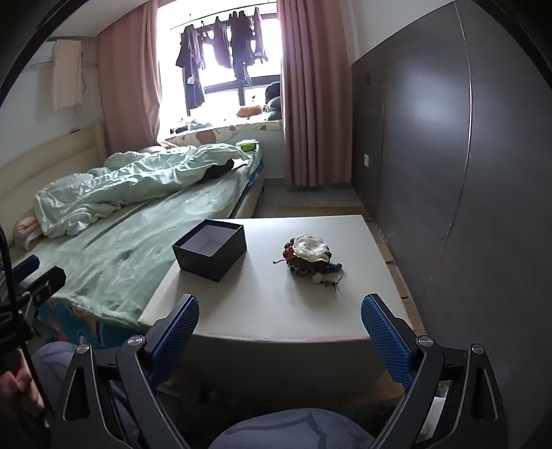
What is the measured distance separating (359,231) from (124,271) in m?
0.571

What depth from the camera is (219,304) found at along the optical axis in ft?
1.083

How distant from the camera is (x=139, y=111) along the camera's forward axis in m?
1.507

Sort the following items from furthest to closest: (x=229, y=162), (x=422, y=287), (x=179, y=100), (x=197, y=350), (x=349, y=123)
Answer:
(x=179, y=100) > (x=349, y=123) > (x=229, y=162) > (x=422, y=287) > (x=197, y=350)

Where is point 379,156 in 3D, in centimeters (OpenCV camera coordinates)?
(62.5, -50.6, 115.1)

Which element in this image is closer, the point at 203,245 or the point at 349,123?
the point at 203,245

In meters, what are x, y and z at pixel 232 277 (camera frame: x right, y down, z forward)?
(-0.088, 0.074, 0.387)

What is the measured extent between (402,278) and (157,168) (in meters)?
1.571

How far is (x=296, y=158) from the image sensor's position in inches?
69.01

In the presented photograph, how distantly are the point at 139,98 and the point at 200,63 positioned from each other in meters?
0.919

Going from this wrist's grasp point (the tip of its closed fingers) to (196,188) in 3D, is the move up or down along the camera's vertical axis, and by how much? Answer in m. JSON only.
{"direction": "up", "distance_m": 0.252}

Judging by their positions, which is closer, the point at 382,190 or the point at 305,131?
the point at 382,190

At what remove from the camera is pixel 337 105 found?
147.1 cm

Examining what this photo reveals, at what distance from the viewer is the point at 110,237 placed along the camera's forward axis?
0.556 meters

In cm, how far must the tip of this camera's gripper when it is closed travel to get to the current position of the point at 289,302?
20.9

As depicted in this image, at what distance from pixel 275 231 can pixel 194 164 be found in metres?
0.683

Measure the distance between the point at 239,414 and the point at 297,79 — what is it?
2.021 meters

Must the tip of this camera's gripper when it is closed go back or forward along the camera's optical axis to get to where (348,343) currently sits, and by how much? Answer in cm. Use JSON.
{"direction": "forward", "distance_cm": 12.4}

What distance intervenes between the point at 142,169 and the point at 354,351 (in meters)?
1.458

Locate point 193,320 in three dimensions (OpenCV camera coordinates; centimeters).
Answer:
(-4.5, 4.3, 9.9)

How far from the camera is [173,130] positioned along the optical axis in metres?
2.174

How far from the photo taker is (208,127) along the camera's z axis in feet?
6.266

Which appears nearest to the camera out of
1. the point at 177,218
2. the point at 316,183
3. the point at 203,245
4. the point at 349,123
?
the point at 203,245

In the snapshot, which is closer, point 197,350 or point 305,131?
point 197,350

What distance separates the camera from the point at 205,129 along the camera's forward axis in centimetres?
180.1

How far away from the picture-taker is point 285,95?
145.3 centimetres

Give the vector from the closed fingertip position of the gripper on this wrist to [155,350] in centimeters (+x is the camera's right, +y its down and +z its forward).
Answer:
(-4.8, 0.7, -6.6)
